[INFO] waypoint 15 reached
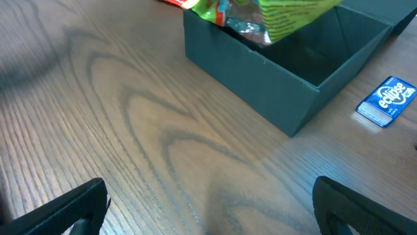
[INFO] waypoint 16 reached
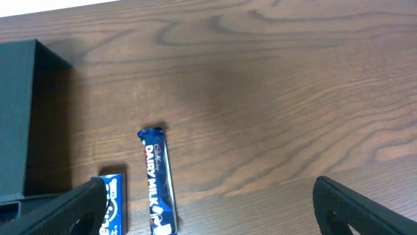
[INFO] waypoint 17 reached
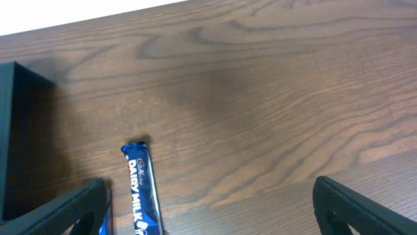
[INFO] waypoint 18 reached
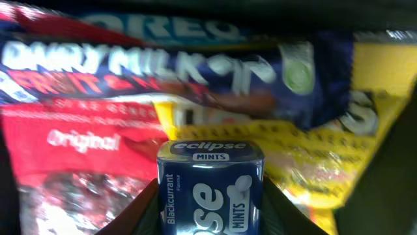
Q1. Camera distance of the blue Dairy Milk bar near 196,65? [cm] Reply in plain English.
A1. The distance between the lens and the blue Dairy Milk bar near 196,65 is 7.2 cm.

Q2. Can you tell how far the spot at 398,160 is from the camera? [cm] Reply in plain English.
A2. Relative to the camera, the spot at 398,160 sits at a depth of 8.6 cm.

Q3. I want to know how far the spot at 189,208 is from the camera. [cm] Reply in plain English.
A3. The range from the camera to the spot at 189,208 is 7.0 cm.

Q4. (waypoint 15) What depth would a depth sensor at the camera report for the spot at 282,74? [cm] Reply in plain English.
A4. The distance between the lens and the spot at 282,74 is 20.5 cm.

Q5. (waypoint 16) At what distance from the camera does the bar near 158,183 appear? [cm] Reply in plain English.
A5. Looking through the camera, the bar near 158,183 is about 26.3 cm away.

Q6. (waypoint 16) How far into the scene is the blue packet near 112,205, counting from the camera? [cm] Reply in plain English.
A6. The blue packet near 112,205 lies at roughly 25.7 cm from the camera.

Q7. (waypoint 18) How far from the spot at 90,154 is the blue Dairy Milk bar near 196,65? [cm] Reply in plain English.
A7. A straight line from the blue Dairy Milk bar near 196,65 to the spot at 90,154 would be 7.2 cm long.

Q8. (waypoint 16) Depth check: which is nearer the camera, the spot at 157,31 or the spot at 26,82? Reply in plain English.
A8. Between the spot at 26,82 and the spot at 157,31, the nearer to the camera turns out to be the spot at 26,82.

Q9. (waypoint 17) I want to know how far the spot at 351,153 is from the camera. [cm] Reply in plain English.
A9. The photo places the spot at 351,153 at a depth of 31.1 cm.

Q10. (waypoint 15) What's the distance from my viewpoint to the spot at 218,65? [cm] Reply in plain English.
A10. The distance from the camera to the spot at 218,65 comes out to 28.4 cm.

